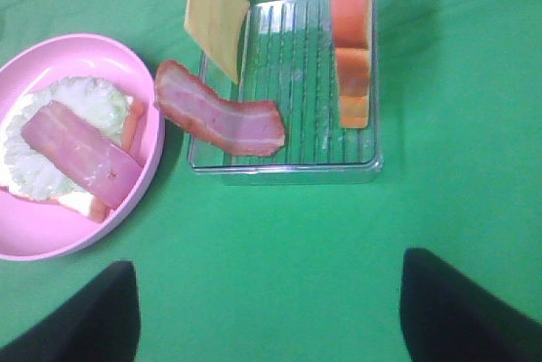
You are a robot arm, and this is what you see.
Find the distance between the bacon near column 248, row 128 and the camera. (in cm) 39 centimetres.
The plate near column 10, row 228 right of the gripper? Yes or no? No.
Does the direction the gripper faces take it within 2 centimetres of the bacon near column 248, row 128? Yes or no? No.
